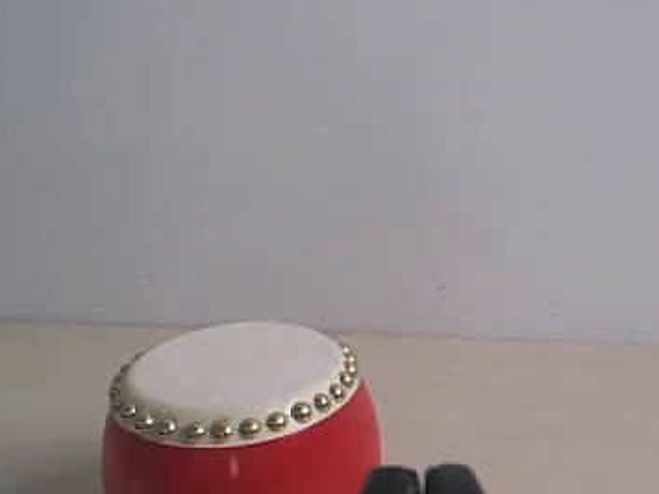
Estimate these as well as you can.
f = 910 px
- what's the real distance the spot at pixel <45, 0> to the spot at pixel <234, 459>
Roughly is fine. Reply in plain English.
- The spot at pixel <45, 0> and the spot at pixel <234, 459> are 41 cm apart.
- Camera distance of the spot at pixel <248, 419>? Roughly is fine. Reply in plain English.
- From where the picture was taken, the spot at pixel <248, 419> is about 40 cm away.
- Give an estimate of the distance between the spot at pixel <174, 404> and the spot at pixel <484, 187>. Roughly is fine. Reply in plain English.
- The spot at pixel <174, 404> and the spot at pixel <484, 187> are 31 cm apart.
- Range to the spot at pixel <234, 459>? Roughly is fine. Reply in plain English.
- From the lens, the spot at pixel <234, 459> is about 40 cm away.
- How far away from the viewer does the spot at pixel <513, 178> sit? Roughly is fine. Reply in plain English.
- The estimated depth of the spot at pixel <513, 178> from the camera is 63 cm.
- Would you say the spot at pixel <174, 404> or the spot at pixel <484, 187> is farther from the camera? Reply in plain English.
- Of the spot at pixel <174, 404> and the spot at pixel <484, 187>, the camera is farther from the spot at pixel <484, 187>.
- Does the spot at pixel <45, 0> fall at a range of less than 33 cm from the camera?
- Nope.
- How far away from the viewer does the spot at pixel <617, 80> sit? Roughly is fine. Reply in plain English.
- The z-distance from the camera to the spot at pixel <617, 80> is 58 cm.
